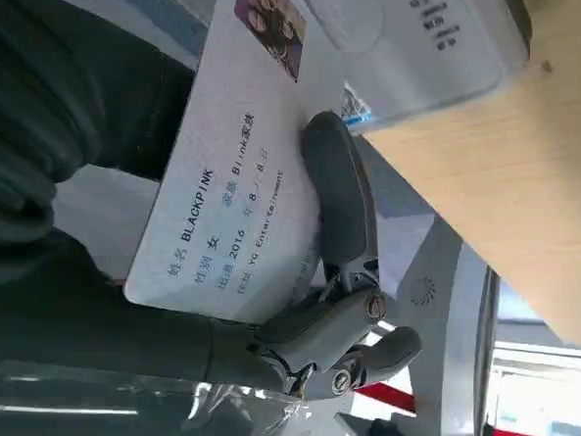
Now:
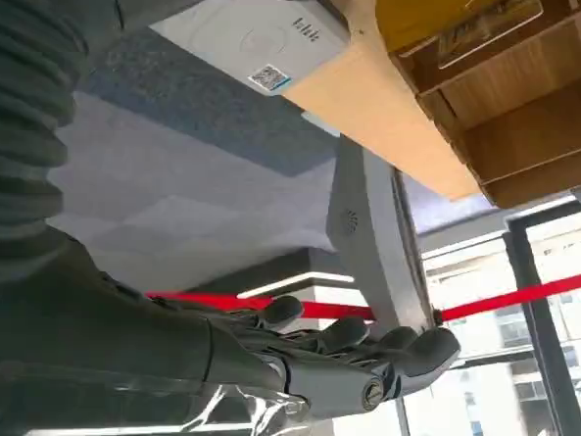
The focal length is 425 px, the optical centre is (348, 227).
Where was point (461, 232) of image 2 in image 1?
[546, 334]
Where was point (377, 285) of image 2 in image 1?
[431, 375]
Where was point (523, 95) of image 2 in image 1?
out of view
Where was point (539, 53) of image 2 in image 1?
out of view
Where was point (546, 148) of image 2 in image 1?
out of view
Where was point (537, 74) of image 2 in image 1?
out of view
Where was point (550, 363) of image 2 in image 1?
out of view
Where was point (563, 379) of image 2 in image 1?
out of view
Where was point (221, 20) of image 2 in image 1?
out of view
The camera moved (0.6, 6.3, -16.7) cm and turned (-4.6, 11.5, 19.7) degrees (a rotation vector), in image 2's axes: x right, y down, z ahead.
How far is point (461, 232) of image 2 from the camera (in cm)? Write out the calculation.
Same point in image 1: (546, 334)
Lens distortion: small
With the camera's turn undone = (546, 334) rotated by (4.6, -11.5, -19.7) degrees = (466, 240)
Shift in y = 240 − 232 = 8 px, too small to triangulate
Depth by eye ≈ 364.9 cm
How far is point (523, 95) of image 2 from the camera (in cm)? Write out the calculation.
Same point in image 1: out of view, so can't triangulate
Depth by eye ≈ 33.0 cm
